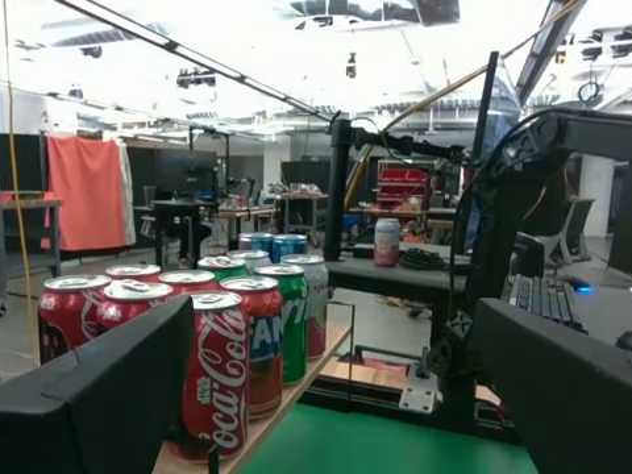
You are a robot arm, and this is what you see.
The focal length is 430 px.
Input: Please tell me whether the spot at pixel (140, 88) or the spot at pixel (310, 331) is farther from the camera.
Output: The spot at pixel (140, 88).
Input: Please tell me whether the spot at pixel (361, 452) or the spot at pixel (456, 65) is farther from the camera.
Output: The spot at pixel (456, 65).
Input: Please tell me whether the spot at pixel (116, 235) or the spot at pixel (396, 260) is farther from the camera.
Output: The spot at pixel (116, 235).
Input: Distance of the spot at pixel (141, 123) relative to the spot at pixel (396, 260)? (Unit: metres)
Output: 5.09 m.
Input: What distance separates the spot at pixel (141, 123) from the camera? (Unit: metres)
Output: 5.35 m.
